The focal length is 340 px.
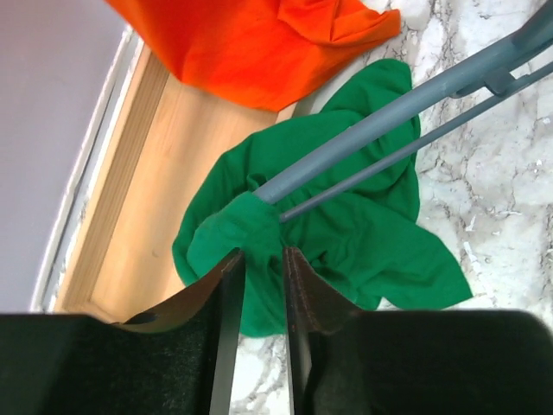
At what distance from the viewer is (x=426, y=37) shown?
0.388 m

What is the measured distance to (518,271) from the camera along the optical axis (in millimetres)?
352

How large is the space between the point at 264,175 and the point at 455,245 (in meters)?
0.226

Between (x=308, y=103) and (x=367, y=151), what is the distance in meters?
0.104

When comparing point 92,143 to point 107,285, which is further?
point 92,143

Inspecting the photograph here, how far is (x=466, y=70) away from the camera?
5.36 inches

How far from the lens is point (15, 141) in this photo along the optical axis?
46.7 cm

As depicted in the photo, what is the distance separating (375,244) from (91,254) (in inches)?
15.88

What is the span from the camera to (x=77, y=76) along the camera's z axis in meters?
0.507

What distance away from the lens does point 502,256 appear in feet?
1.172

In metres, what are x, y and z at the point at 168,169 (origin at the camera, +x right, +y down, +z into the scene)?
(-0.161, -0.061, 0.487)

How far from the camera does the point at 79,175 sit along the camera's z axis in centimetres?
55.8

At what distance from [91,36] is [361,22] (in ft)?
1.321

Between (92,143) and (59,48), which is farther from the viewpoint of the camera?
(92,143)

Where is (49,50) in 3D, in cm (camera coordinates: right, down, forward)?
(-31.6, -22.2, 46.0)

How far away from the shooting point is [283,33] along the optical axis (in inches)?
15.72

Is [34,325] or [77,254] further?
[77,254]

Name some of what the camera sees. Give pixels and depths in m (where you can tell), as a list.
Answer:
- t-shirt (363, 234): 0.371 m
- blue-grey hanger (363, 130)
